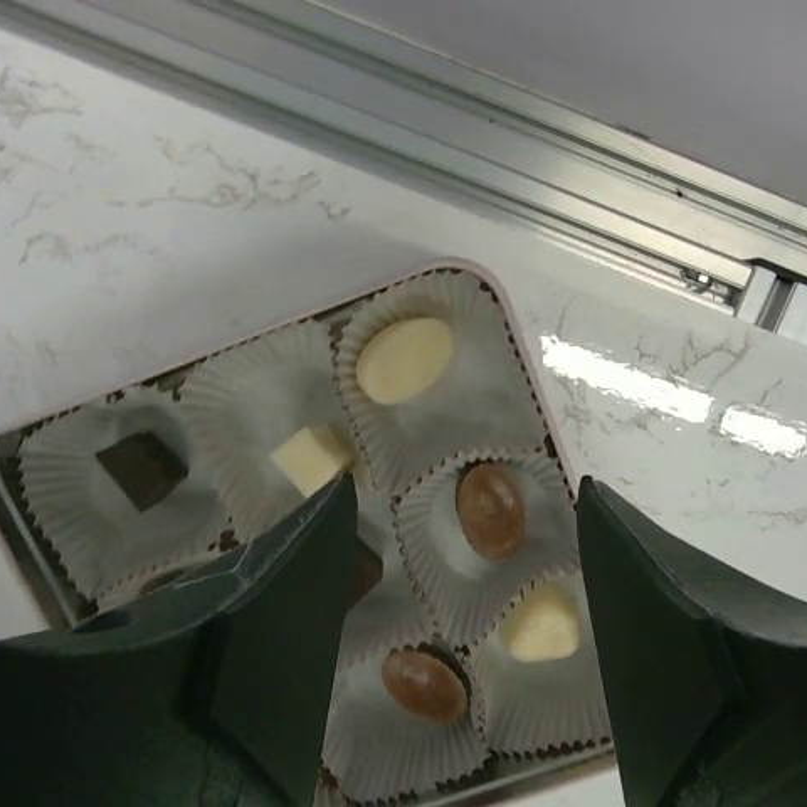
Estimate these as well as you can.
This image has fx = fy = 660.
How far to the side of the end effector does the chocolate at pixel (145, 469) lie? Answer in mm.
Answer:
left by 115mm
Along the approach direction, how far must the gripper still advance to reach the chocolate at pixel (145, 469)? Answer in mm.
Answer:
54mm
